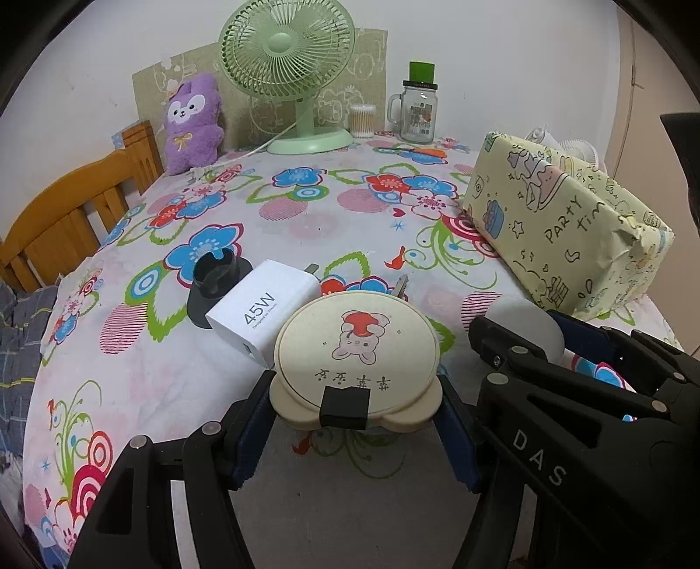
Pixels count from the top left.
Q1. What distance separates the white case at x=524, y=314 from the camera, in centimeters? Answer in JSON.
A1. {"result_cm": 12.9}

Q2. Work out how far the purple plush at x=192, y=123 is from the flowered tablecloth at x=306, y=219. [centimeters] Answer in JSON.
A2. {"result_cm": 39.4}

Q3. Which is farther from the spot the photo was taken from, the black stand at x=214, y=280 or the cotton swab tub at x=363, y=120? Answer in JSON.
A3. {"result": "cotton swab tub"}

